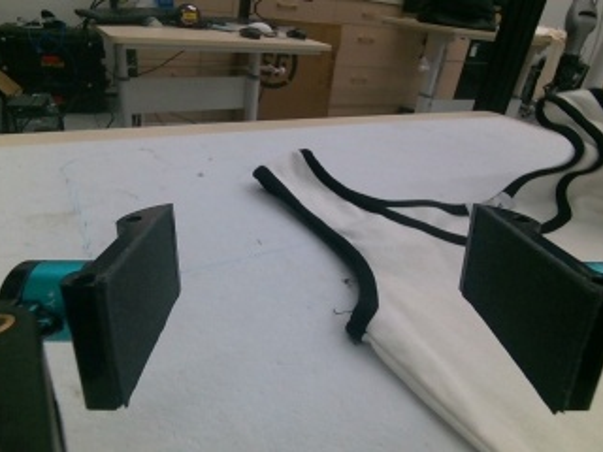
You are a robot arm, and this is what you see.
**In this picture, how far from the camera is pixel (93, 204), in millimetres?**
It's about 257 mm away.

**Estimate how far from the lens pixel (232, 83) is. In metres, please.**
That's 1.831 m.

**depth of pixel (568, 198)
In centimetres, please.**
Maybe 34.7 cm.

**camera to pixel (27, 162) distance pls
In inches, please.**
Its depth is about 11.6 in.

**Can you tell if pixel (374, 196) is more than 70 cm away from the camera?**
nope

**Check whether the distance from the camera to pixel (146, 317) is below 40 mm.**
nope

